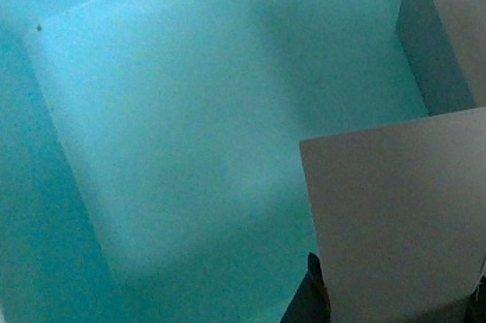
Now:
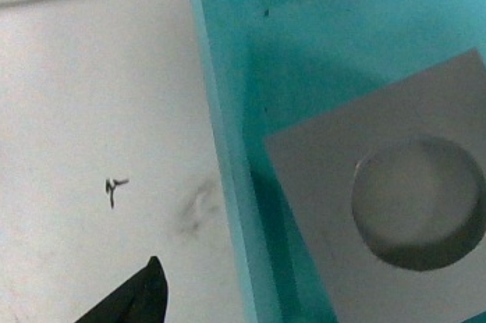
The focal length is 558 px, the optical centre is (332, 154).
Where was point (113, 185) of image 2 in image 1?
out of view
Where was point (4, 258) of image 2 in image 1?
out of view
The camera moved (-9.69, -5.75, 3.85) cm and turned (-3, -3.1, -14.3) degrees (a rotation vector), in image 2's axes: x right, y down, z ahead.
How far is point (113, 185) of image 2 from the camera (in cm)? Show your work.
Same point in image 1: out of view, so can't triangulate
Estimated depth ≈ 28.7 cm
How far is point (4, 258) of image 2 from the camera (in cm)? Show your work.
Same point in image 1: out of view, so can't triangulate
Estimated depth ≈ 28.0 cm
